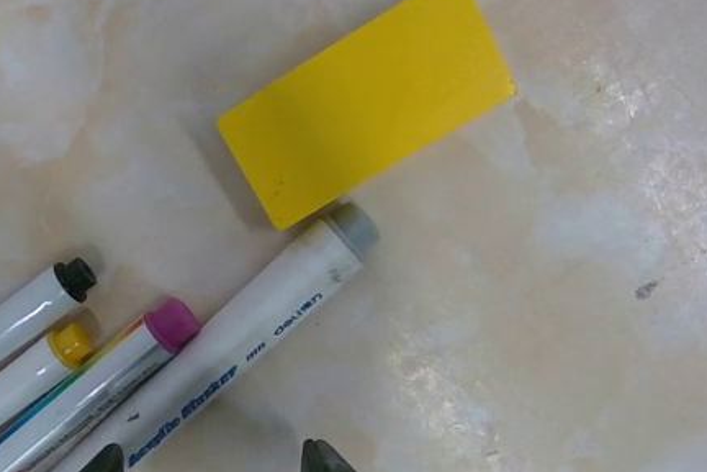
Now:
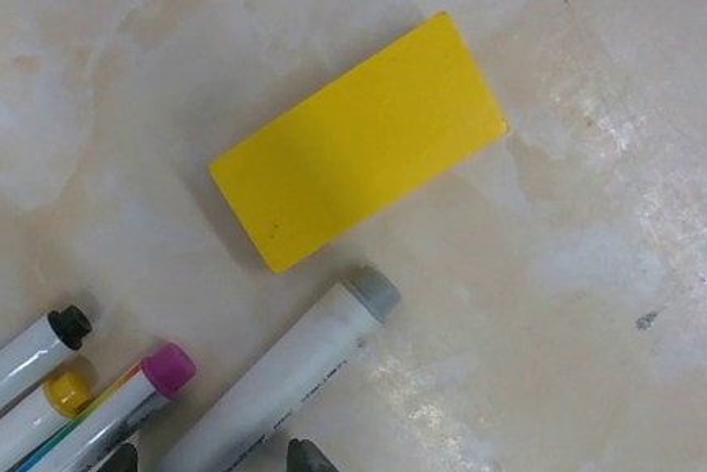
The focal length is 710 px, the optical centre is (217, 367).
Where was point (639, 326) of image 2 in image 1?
[638, 296]
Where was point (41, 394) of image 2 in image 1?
[45, 344]
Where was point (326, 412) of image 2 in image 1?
[320, 368]
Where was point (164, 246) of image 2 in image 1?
[170, 201]
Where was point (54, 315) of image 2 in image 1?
[60, 267]
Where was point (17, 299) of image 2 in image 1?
[23, 250]
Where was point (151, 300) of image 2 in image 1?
[155, 255]
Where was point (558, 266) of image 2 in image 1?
[561, 232]
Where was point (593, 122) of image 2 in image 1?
[602, 88]
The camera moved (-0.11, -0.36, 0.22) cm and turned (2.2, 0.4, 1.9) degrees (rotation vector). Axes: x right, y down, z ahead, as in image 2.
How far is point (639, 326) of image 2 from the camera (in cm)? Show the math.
In image 1: (638, 296)
Lens distortion: small
With the camera's turn undone = (638, 296) rotated by (-2.2, -0.4, -1.9) degrees = (628, 310)
Disparity in y = 310 - 326 = -16 px
Pixels from centre = 310 - 367 = -57 px
Depth = (focal length * move down - pixels from centre * move ahead) / disparity = (710 * (-0.36) - (-57) * 0.22) / (-16) = (-255.6 - (-12.54)) / (-16) = -243.06 / (-16) = 15.2 cm
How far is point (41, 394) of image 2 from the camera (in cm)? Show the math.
In image 1: (45, 344)
Lens distortion: small
With the camera's turn undone = (45, 344) rotated by (-2.2, -0.4, -1.9) degrees = (40, 377)
Disparity in y = 377 - 394 = -17 px
Pixels from centre = 377 - 367 = 10 px
Depth = (focal length * move down - pixels from centre * move ahead) / disparity = (710 * (-0.36) - 10 * 0.22) / (-17) = (-255.6 - 2.2) / (-17) = -257.8 / (-17) = 15.2 cm
